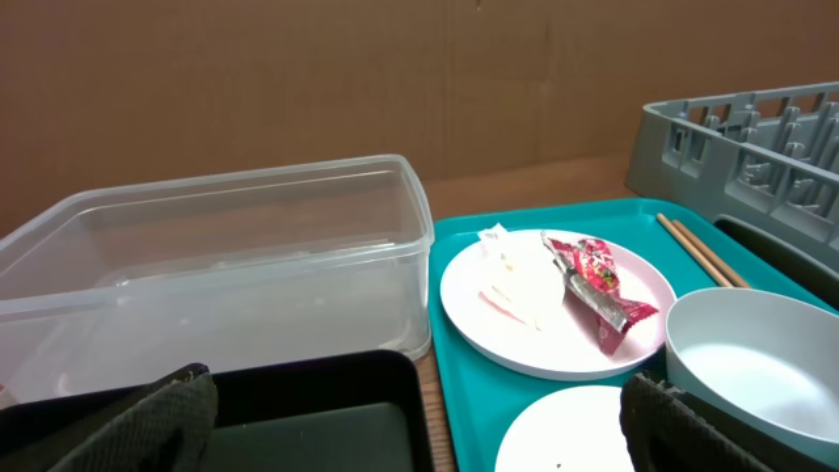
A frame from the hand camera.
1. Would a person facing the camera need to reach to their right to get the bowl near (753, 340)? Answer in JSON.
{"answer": "no"}
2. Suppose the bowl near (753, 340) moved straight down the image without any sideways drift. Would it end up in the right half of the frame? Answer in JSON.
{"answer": "yes"}
